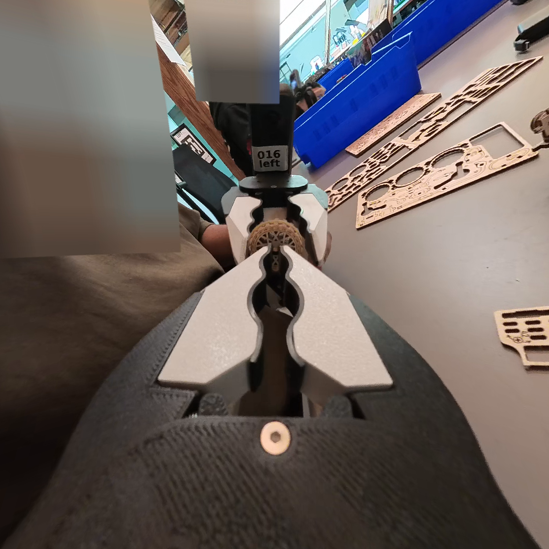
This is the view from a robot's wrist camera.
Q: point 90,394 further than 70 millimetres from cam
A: Yes
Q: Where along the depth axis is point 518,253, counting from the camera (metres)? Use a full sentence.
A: From where the picture was taken, point 518,253 is about 0.163 metres away.
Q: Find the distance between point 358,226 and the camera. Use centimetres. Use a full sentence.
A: The range from the camera to point 358,226 is 30.3 centimetres.
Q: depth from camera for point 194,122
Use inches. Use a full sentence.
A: The depth of point 194,122 is 68.8 inches.
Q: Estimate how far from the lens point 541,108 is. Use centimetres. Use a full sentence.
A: From the lens, point 541,108 is about 24.2 centimetres away.
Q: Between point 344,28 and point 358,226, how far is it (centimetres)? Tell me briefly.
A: Straight-line distance, point 358,226 to point 344,28: 599.0 centimetres.
